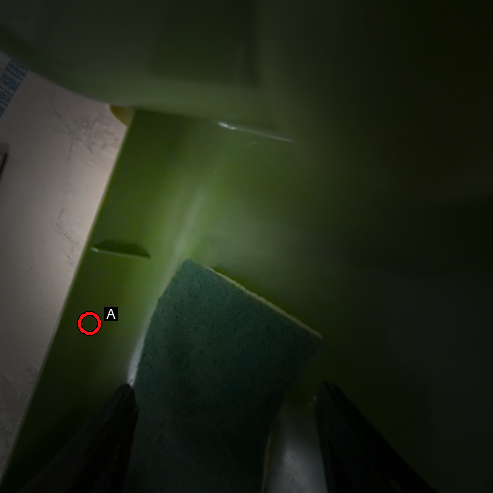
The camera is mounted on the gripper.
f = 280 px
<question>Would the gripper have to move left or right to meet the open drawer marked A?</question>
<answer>left</answer>
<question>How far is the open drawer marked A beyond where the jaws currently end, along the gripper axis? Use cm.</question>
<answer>3.9 centimeters</answer>
